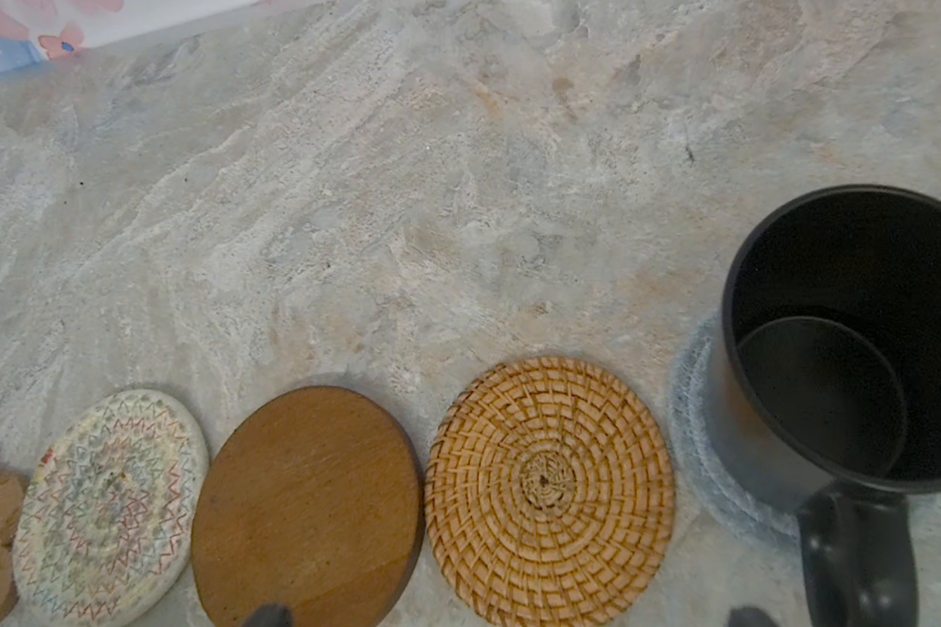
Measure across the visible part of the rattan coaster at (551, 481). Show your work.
Actual span ~ 10.4 cm
Opposite edges: (425, 498), (674, 498)
Apparent span = 674 - 425 = 249 px
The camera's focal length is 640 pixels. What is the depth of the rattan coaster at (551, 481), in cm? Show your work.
Depth = focal length * actual span / apparent span = 640 * 10.4 / 249 = 26.7 cm
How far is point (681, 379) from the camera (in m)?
0.276
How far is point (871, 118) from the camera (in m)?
0.304
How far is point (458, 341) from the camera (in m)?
0.309
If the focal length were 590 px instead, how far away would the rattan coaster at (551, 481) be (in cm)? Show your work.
Depth = focal length * actual span / apparent span = 590 * 10.4 / 249 = 24.6 cm
